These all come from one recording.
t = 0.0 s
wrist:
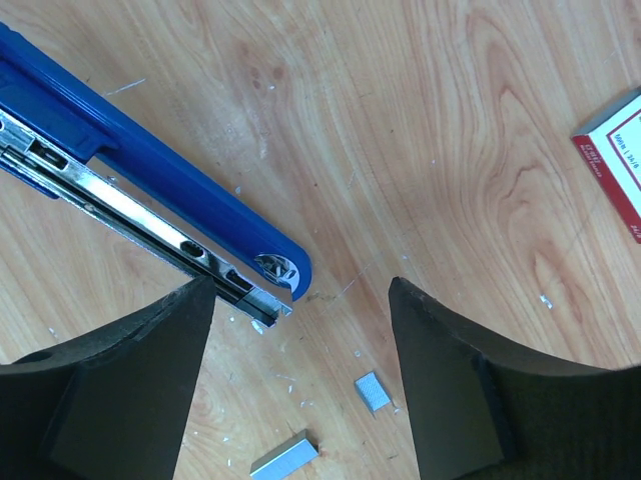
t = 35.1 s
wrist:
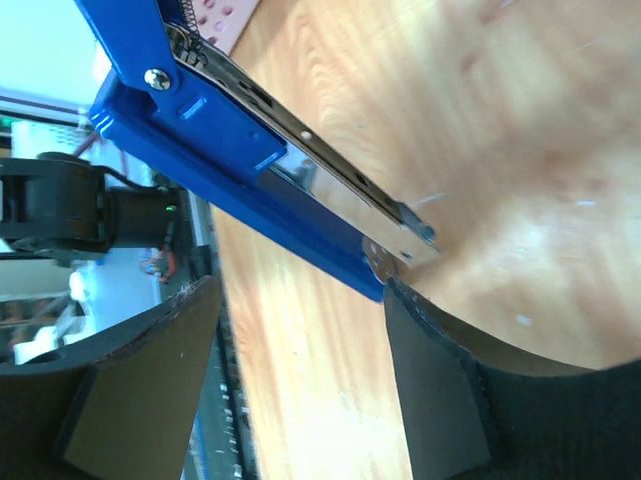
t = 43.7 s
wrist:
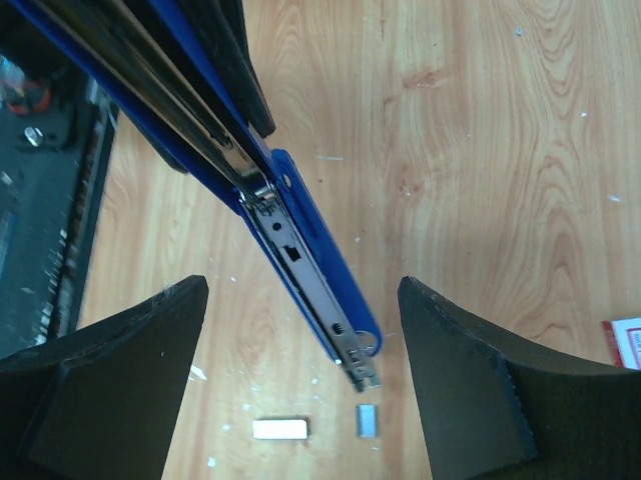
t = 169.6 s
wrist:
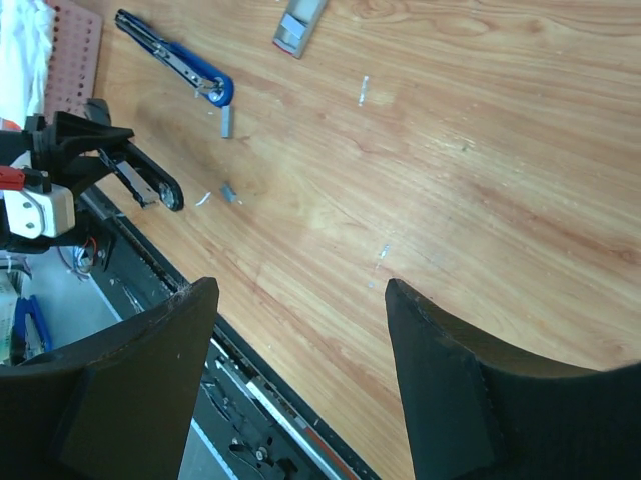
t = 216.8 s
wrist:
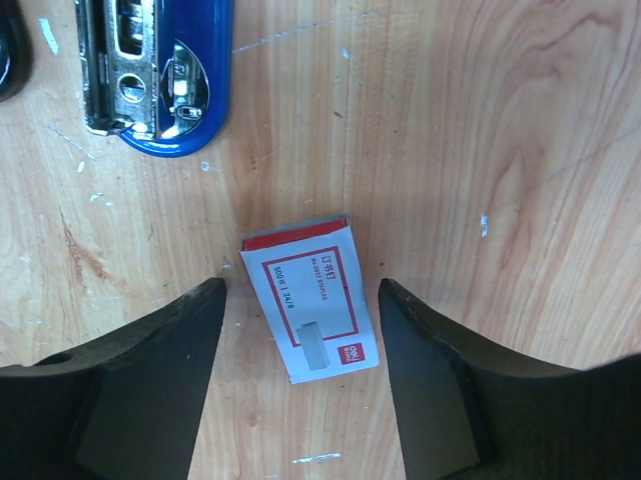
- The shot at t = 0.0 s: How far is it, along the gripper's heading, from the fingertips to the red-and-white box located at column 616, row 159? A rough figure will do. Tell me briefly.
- 7 cm ahead.
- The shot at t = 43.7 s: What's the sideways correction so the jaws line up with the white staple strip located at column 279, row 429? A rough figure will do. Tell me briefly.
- 2 cm left.
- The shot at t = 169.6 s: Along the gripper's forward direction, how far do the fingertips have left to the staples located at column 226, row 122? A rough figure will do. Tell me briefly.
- About 31 cm along the axis.
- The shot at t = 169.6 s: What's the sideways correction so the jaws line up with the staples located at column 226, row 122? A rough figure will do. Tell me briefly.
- It comes to 10 cm left.
